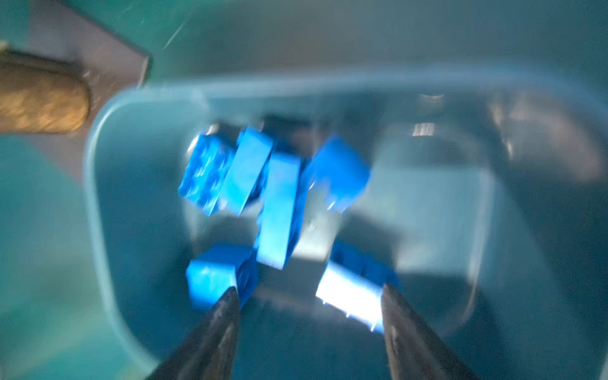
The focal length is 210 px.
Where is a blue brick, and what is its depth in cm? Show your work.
Location: (224, 267)
Edge pixels: (187, 278), (257, 274)
Size in pixels = sqrt((257 - 187)^2 + (278 - 274)^2) = 70 px
Real size: about 5.0 cm
Depth = focal length * real size / size in pixels = 210 * 5.0 / 70 = 15.0 cm
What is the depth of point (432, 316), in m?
0.148
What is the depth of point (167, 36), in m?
0.166
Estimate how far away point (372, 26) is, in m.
0.125
